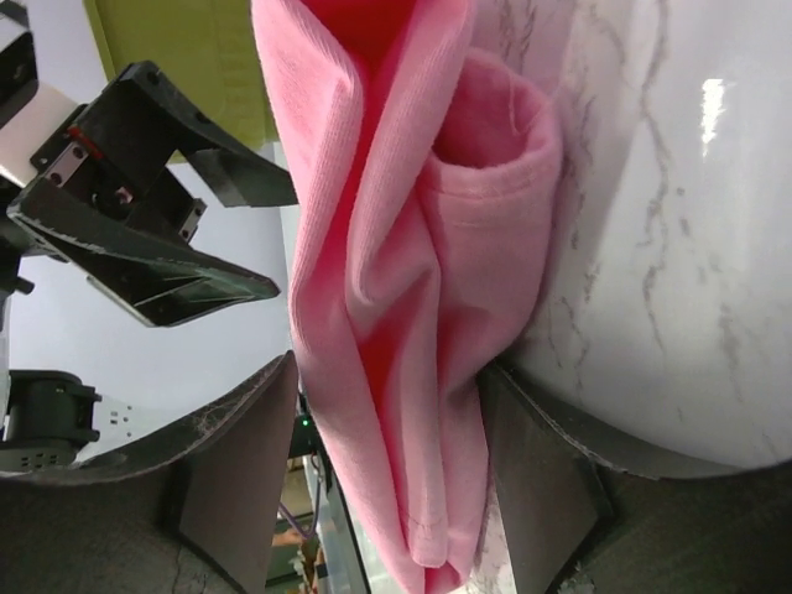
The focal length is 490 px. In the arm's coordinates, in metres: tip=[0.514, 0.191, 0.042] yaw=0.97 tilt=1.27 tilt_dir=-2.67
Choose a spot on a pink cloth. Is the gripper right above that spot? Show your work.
Pink cloth: at (422, 149)
Where the gripper would land: (479, 348)
Gap right in the image: about 0.034 m, after correcting for the viewing angle (in raw pixels, the point is left of the landing spot)
Gap up in the image: about 0.067 m
Image right, in the arm's axes = (cos(yaw), sin(yaw)) = (cos(0.97), sin(0.97)) = (0.565, 0.825)
Image up, in the arm's axes = (-sin(yaw), cos(yaw)) = (-0.825, 0.565)
Move = gap right * image right + gap up * image up = 0.034 * (0.565, 0.825) + 0.067 * (-0.825, 0.565) = (-0.036, 0.066) m
Target = tip + move = (0.514, 0.191) + (-0.036, 0.066) = (0.478, 0.257) m
Distance to move = sqrt((-0.036)^2 + 0.066^2) = 0.075 m
Lined up (within 0.02 m)? 0.075 >= 0.02, so no
